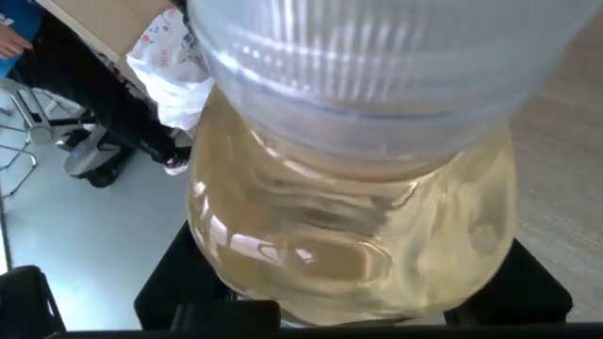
- From where this photo was taken, how far away is the surface at (127, 37)?
- 80.9 cm
- From where this photo was taken, how far away is the surface at (576, 178)?
- 26.1 cm
- From where this photo was taken, how far away is the surface at (177, 30)?
- 59.6 cm
- From where this photo was taken, how far away is the surface at (565, 172)?
- 26.6 cm
- From where this photo was taken, how far away is the surface at (122, 39)?
- 80.3 cm
- From where this photo was taken, how far away is the surface at (545, 201)?
- 26.3 cm
